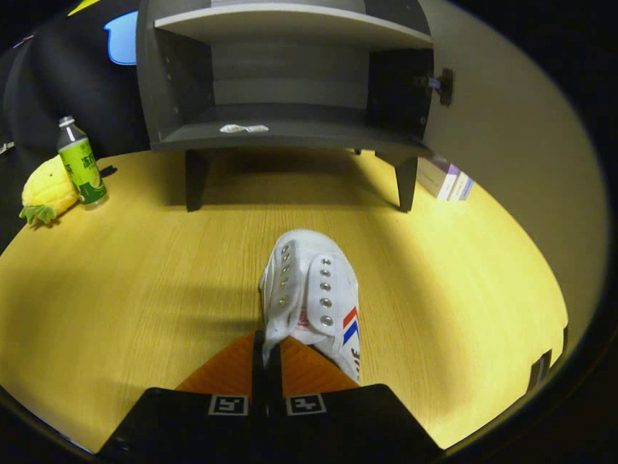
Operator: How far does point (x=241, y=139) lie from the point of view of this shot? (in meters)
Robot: Around 0.222 m.
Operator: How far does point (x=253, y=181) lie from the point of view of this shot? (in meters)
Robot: Around 0.375 m.
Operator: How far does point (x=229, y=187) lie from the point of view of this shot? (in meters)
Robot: Around 0.356 m.
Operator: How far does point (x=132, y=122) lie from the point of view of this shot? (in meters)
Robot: Around 0.436 m.
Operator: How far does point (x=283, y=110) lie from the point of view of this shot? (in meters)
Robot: Around 0.366 m.
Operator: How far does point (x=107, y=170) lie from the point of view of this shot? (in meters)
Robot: Around 0.406 m.
